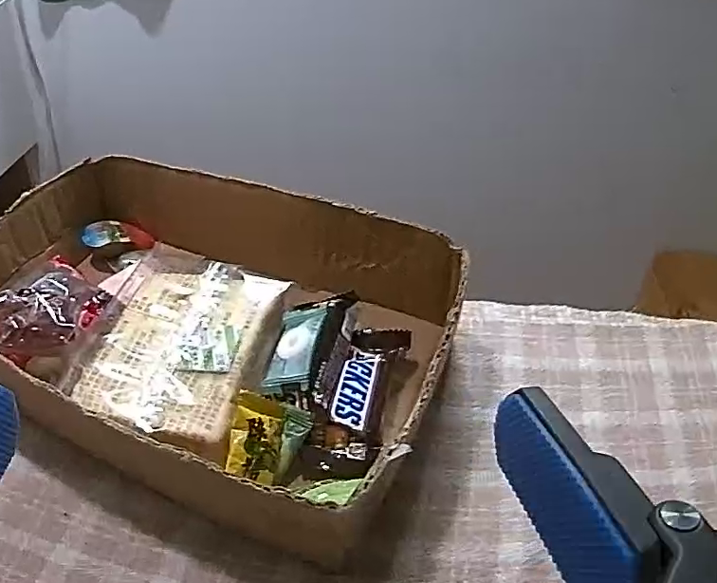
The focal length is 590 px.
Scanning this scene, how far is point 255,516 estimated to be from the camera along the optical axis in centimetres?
21.1

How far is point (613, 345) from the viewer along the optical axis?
0.333 meters

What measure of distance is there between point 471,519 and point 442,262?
0.134m

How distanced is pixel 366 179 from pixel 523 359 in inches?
19.84

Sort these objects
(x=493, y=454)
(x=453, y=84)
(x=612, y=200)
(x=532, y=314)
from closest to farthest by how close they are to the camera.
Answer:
(x=493, y=454)
(x=532, y=314)
(x=453, y=84)
(x=612, y=200)

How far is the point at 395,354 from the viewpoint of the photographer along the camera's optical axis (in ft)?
0.966

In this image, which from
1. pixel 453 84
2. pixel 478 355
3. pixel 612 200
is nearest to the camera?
pixel 478 355

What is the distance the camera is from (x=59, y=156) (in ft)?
2.646

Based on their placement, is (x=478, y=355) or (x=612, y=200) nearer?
(x=478, y=355)

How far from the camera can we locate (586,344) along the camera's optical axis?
1.091 ft

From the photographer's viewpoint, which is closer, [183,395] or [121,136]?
[183,395]

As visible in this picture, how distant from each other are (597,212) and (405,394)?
23.80 inches

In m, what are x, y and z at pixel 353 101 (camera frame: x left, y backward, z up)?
(0.003, -0.713, 0.239)

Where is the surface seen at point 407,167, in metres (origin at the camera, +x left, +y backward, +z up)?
(-0.067, -0.768, 0.163)

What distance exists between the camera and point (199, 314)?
0.916 feet

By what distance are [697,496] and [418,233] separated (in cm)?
20.9

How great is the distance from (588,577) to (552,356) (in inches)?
10.15

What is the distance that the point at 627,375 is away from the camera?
0.314 metres

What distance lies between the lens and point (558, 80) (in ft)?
2.195

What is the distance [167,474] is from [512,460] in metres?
0.155

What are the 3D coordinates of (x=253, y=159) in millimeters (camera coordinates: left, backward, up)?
(143, -780, 182)

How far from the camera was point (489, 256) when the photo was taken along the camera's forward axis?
2.780 feet

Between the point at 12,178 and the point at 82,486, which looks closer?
the point at 82,486
